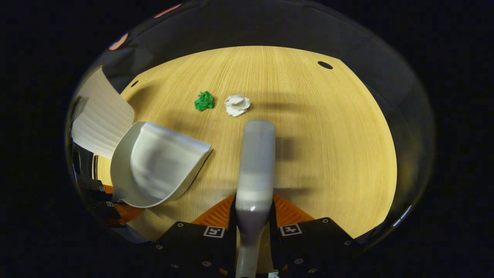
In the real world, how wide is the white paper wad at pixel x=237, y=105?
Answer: 4 cm
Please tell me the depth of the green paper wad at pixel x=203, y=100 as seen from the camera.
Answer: 22 cm
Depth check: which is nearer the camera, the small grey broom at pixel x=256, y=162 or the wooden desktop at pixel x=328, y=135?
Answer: The small grey broom
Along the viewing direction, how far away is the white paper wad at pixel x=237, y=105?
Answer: 20 cm
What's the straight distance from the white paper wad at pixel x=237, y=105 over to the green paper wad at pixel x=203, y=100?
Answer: 7 cm
